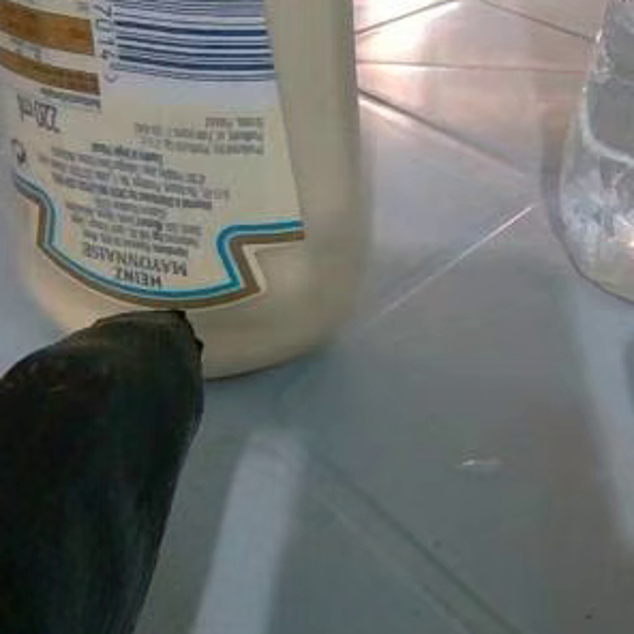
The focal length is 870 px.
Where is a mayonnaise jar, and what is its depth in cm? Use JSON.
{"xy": [165, 65], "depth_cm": 10.9}
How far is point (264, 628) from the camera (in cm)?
10.9
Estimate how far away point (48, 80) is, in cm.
11.4
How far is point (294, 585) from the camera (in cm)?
11.5
